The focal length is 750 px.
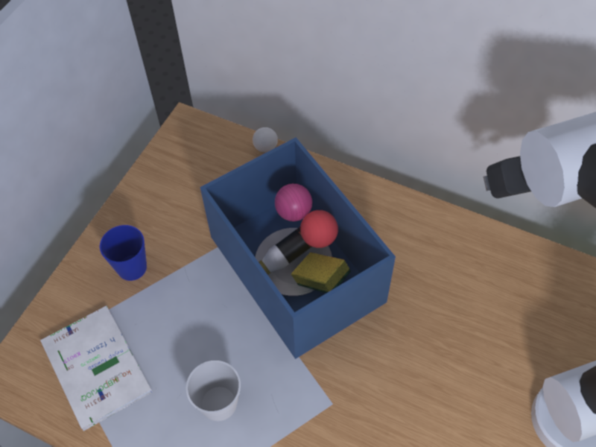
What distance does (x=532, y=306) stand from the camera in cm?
135.5

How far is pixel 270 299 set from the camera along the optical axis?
4.072ft

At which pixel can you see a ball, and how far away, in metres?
(319, 229), 1.291 metres

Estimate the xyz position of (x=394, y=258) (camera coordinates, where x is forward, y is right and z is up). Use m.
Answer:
(1.222, 0.158, -0.057)

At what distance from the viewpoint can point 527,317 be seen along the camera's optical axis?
134.4 cm

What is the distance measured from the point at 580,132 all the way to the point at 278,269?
0.615m

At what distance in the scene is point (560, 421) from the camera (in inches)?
45.40

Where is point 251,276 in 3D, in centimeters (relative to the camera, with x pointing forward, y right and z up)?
(128.7, -8.0, -9.1)

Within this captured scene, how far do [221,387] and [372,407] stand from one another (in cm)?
25.9

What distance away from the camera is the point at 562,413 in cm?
113.8

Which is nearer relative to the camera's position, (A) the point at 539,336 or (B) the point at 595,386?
(B) the point at 595,386

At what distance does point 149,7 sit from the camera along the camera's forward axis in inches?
107.02

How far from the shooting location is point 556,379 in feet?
3.699

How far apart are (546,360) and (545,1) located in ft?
1.985

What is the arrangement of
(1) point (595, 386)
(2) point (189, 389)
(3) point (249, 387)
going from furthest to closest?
(3) point (249, 387) > (2) point (189, 389) > (1) point (595, 386)

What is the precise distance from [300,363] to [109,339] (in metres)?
0.340

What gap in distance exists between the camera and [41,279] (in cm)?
153.8

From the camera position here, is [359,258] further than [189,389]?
Yes
